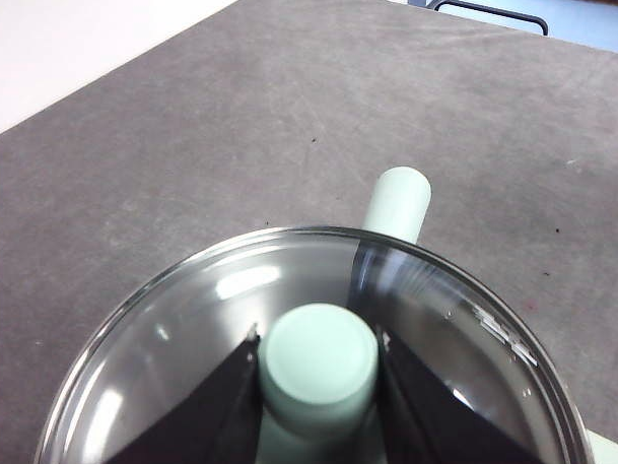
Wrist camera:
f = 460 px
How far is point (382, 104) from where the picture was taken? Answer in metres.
0.52 metres.

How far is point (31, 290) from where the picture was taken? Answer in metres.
0.35 metres.

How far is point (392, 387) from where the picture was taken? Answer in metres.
0.09 metres.

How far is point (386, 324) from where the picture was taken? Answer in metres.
0.18 metres.

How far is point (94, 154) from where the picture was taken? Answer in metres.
0.46 metres.

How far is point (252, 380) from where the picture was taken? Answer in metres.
0.10 metres.

